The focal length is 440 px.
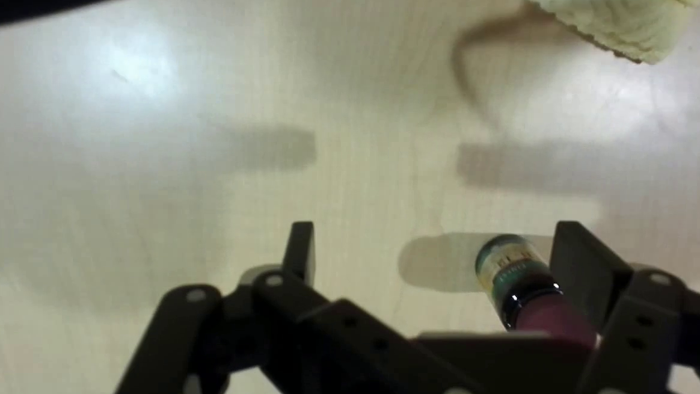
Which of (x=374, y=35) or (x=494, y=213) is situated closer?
(x=374, y=35)

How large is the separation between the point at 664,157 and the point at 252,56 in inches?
11.35

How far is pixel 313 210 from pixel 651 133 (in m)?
0.239

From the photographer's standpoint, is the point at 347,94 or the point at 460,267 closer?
the point at 347,94

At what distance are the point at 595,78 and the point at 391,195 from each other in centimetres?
15.5

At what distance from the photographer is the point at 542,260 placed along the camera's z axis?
0.969ft

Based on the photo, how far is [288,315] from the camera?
0.330 ft

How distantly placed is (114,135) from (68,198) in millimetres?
61

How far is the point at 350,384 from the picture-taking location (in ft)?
0.281

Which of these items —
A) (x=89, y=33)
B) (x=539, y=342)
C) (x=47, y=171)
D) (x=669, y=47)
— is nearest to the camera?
(x=539, y=342)

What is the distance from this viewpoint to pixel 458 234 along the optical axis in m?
0.323

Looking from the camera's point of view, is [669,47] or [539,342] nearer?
[539,342]

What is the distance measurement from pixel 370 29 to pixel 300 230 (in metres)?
0.185

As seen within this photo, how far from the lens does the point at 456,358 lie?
90 millimetres

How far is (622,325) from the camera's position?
9.0 centimetres

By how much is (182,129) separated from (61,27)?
3.82 inches

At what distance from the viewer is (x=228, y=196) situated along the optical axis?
1.046ft

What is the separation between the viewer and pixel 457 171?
0.309 meters

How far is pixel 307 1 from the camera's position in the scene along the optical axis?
0.279m

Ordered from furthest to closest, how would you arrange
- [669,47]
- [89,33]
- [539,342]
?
[89,33] → [669,47] → [539,342]

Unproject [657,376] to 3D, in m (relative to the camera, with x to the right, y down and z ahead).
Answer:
(0.052, 0.030, 0.074)

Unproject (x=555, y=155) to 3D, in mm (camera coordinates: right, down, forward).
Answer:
(142, -29, 305)

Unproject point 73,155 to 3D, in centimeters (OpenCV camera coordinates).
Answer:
(-19.5, -2.9, 31.2)
